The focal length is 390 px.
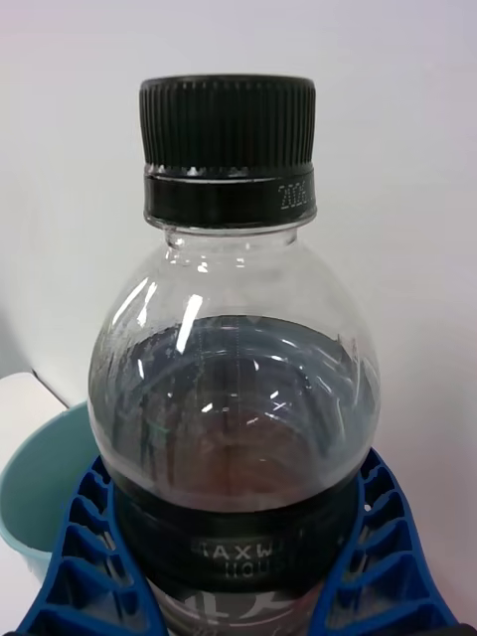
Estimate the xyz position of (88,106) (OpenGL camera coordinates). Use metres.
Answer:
(-0.115, 0.170, -0.307)

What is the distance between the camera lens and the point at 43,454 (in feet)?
1.112

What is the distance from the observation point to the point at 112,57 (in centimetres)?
26.5

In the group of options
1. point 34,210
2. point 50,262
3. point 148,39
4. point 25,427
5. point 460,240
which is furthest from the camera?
point 25,427

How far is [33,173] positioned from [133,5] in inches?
10.13

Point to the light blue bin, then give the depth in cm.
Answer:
[46, 478], 34.1 cm

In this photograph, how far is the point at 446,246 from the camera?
19.8cm

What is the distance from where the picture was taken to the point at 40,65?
0.333m

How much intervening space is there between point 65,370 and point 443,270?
24.25 inches

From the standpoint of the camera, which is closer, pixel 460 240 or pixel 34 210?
pixel 460 240

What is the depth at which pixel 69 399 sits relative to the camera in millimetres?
716

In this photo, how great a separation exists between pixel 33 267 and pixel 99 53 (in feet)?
1.226

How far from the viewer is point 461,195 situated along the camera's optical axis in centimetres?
18.3

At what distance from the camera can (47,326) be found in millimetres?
630

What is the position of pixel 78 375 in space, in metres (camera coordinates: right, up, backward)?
(-0.248, -0.086, -0.617)

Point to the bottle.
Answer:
[235,398]

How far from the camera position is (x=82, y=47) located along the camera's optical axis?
0.282 metres

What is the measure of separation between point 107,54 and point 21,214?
321mm

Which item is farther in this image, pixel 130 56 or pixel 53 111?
pixel 53 111
